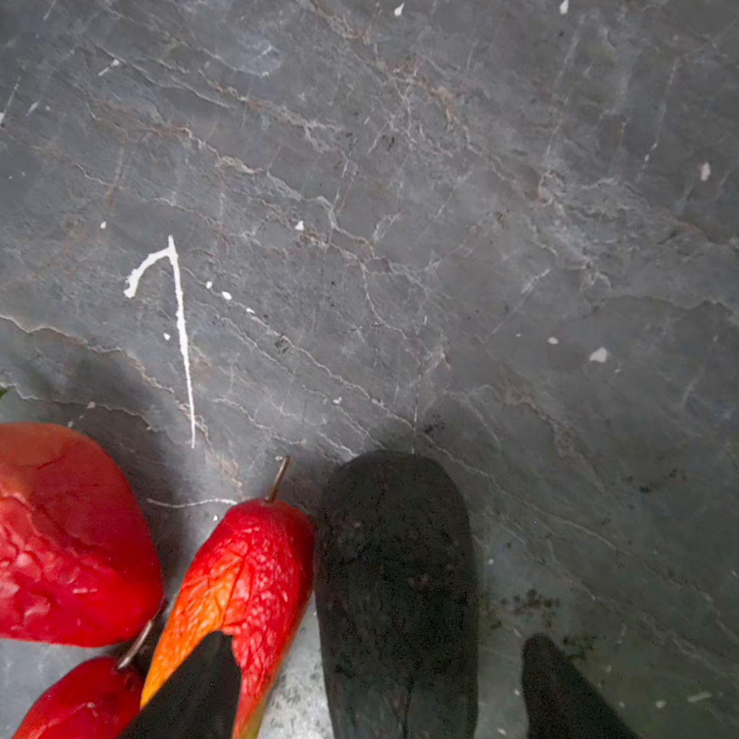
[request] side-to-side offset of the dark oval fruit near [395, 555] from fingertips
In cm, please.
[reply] 0.3 cm to the right
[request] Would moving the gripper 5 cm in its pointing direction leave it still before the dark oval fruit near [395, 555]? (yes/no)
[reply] no
